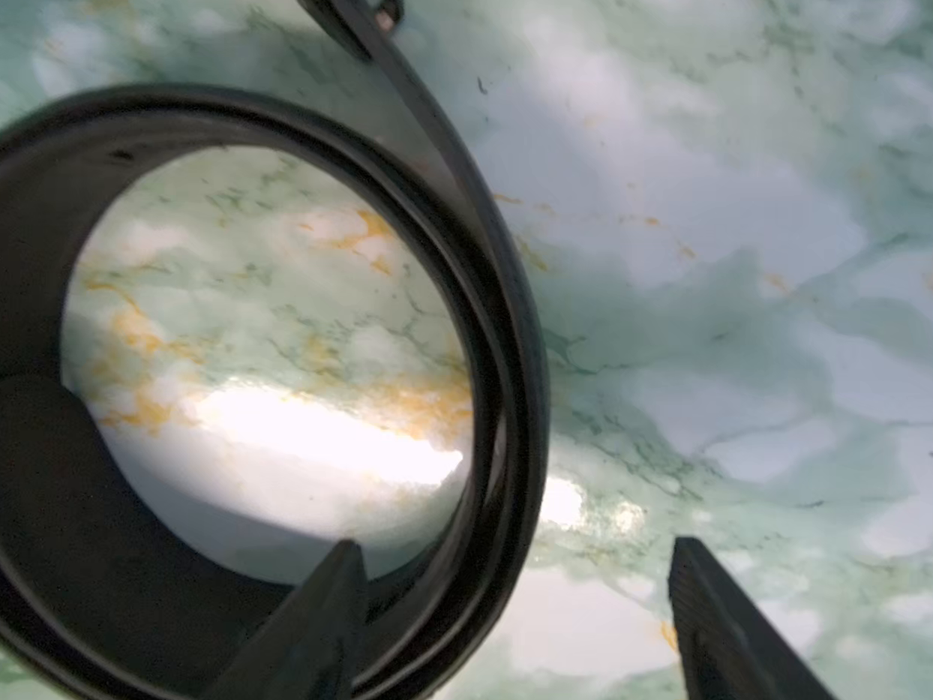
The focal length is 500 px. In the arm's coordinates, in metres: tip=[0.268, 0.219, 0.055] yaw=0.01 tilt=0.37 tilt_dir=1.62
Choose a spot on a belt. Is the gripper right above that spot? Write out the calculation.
Belt: pixel (199, 652)
Going straight down, the gripper lands at: (505, 516)
Offset right in the picture ≈ -0.079 m
Offset up in the picture ≈ -0.042 m
Picture right, in the arm's axes = (cos(yaw), sin(yaw)) = (cos(0.01), sin(0.01)) = (1.000, 0.010)
Picture up, in the arm's axes = (-sin(yaw), cos(yaw)) = (-0.010, 1.000)
Move = offset right × picture right + offset up × picture up = -0.079 × (1.000, 0.010) + (-0.042) × (-0.010, 1.000) = (-0.079, -0.043) m
Target = tip + move = (0.268, 0.219) + (-0.079, -0.043) = (0.189, 0.176) m
Distance to move = √((-0.079)² + (-0.043)²) = 0.090 m
Lined up (within 0.02 m)? 0.090 ≥ 0.02, so no
